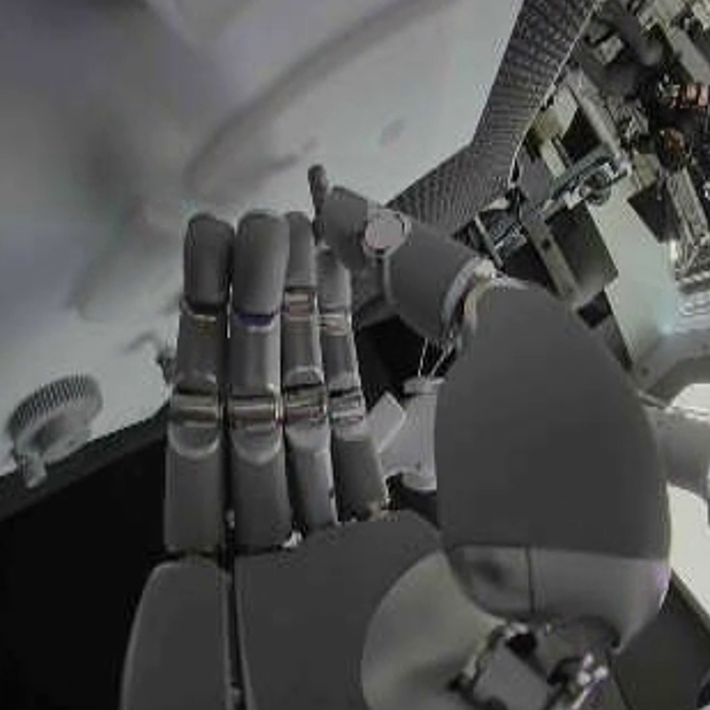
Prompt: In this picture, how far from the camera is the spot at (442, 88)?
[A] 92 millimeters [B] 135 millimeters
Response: [B] 135 millimeters

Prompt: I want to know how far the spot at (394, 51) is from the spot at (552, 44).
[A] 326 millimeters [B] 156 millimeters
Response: [B] 156 millimeters

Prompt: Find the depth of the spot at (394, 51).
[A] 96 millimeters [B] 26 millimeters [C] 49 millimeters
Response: [A] 96 millimeters

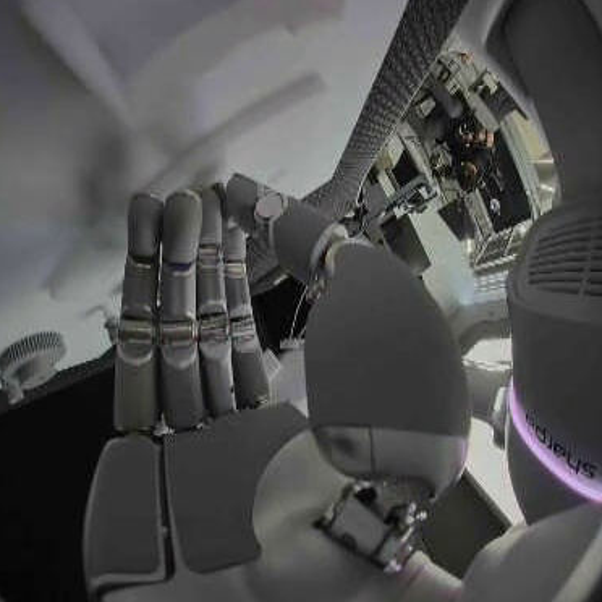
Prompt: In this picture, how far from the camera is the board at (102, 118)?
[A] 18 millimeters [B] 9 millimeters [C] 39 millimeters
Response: [C] 39 millimeters

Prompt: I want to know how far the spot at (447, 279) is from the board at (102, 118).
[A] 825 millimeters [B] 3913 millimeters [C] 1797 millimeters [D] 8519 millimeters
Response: [B] 3913 millimeters

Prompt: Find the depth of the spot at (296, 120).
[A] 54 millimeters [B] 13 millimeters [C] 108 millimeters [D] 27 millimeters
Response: [C] 108 millimeters

